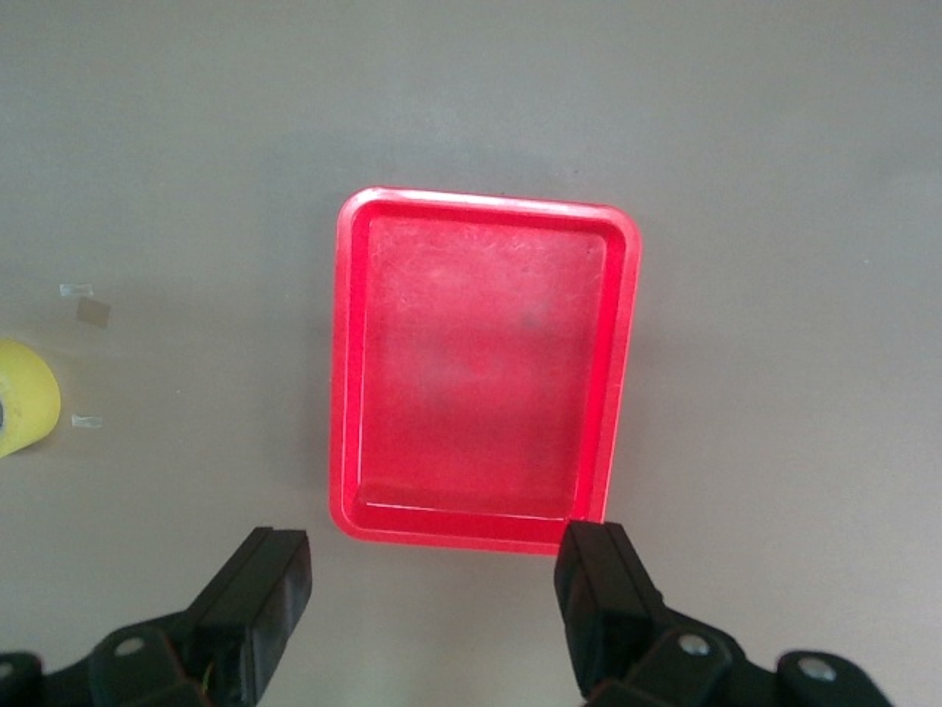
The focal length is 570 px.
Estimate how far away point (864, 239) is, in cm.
51.6
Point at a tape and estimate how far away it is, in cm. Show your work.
Location: (22, 398)
Edge pixels: (30, 348), (30, 445)
Span in the image = 445 - 348 = 97 px
Physical span ≈ 9.3 cm
Distance = focal length * physical span / span in the image = 570 * 9.3 / 97 = 54.6 cm
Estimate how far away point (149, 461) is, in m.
0.57
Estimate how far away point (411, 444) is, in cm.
56.2
